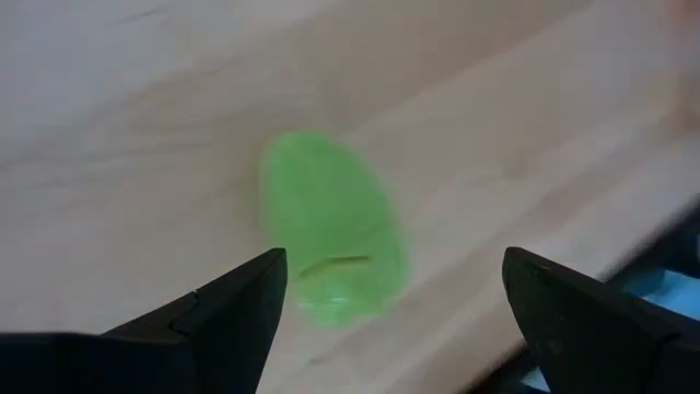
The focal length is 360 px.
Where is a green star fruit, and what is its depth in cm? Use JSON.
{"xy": [331, 228], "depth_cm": 16.0}
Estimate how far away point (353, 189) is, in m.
0.162
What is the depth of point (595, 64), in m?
0.205
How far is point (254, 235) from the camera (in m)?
0.152
